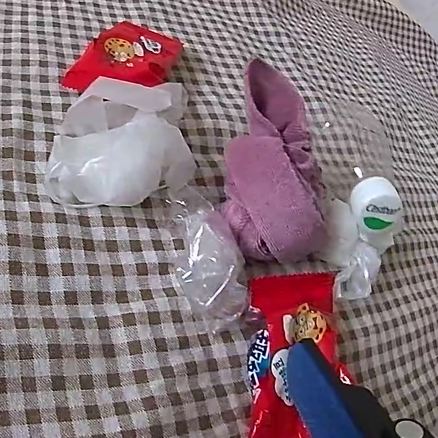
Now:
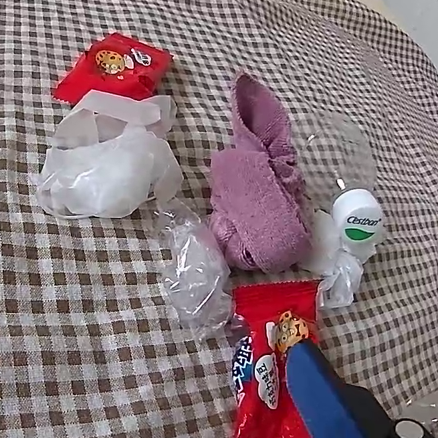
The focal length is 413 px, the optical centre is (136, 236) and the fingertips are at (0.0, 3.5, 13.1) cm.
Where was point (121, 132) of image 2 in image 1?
[131, 118]
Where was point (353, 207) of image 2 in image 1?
[371, 196]
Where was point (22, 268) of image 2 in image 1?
[28, 258]
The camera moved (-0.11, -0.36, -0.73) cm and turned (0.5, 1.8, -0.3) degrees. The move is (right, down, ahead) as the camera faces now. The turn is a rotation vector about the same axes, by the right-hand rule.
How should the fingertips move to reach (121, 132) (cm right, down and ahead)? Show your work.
In image 1: (131, 118)
Lens distortion: small
With the camera's turn undone = (131, 118) rotated by (-0.5, -1.8, 0.3) degrees = (119, 122)
Disparity in y = 122 - 132 = -10 px
Pixels from centre = 122 - 236 = -114 px
Depth = (focal length * move down - pixels from centre * move ahead) / disparity = (413 * (-0.36) - (-114) * (-0.73)) / (-10) = (-148.68 - 83.22) / (-10) = -231.9 / (-10) = 23.2 cm
Right of the camera ≈ -0.9 cm
Down from the camera ≈ -6.0 cm
From the fingertips = (right, down, depth) - fingertips = (-0.9, -6.0, 23.2) - (0.0, 3.5, 13.1) = (-0.9, -9.5, 10.1) cm
Between the fingers? no
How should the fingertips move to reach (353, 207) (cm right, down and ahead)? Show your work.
In image 1: (371, 196)
Lens distortion: too large to triangulate
Depth ≈ 21.5 cm
Right of the camera ≈ 12.5 cm
Down from the camera ≈ -1.6 cm
From the fingertips = (right, down, depth) - fingertips = (12.5, -1.6, 21.5) - (0.0, 3.5, 13.1) = (12.5, -5.1, 8.4) cm
Between the fingers? no
